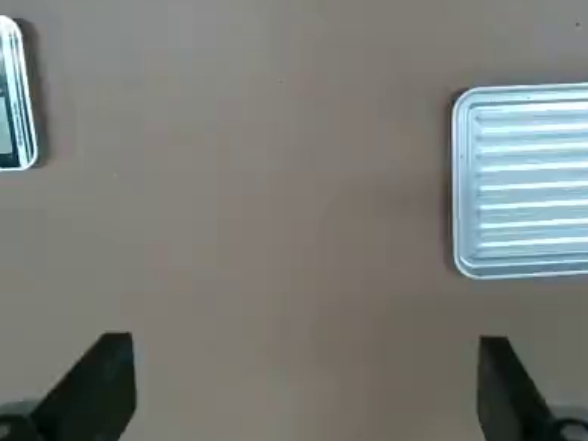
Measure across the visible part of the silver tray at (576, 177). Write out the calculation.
Physical size ≈ 19.5 cm
Edges: (575, 84), (582, 270)
Size in the image = √((582 - 575)² + (270 - 84)²) = 186 px
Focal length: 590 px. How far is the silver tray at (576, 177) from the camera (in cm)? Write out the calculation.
Distance from the camera = focal length × physical size / size in the image = 590 × 19.5 / 186 = 61.9 cm
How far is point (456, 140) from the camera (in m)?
0.584
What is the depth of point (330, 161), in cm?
59.9
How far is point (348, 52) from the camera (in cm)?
58.2
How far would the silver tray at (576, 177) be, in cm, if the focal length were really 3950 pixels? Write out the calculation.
Distance from the camera = focal length × physical size / size in the image = 3950 × 19.5 / 186 = 414.1 cm
